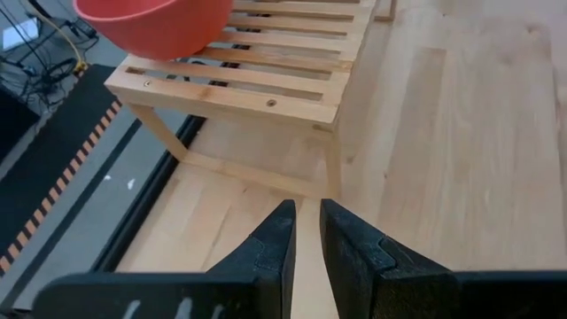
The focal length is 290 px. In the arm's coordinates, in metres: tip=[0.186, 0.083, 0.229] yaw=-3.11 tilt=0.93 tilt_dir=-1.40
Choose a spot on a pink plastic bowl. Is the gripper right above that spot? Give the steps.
Pink plastic bowl: at (162, 29)
Going straight down, the gripper lands at: (336, 299)
Gap right in the image ≈ -0.114 m
Gap up in the image ≈ 0.170 m
Image right, in the arm's axes = (cos(yaw), sin(yaw)) = (cos(-3.11), sin(-3.11)) = (-1.000, -0.032)
Image up, in the arm's axes = (-sin(yaw), cos(yaw)) = (0.032, -1.000)
Move = gap right · image right + gap up · image up = -0.114 · (-1.000, -0.032) + 0.170 · (0.032, -1.000) = (0.119, -0.166) m
New position = tip + move = (0.186, 0.083) + (0.119, -0.166) = (0.305, -0.083) m
Distance to move = √(0.119² + (-0.166)²) = 0.204 m
Lined up (within 0.02 m)? 0.204 ≥ 0.02, so no
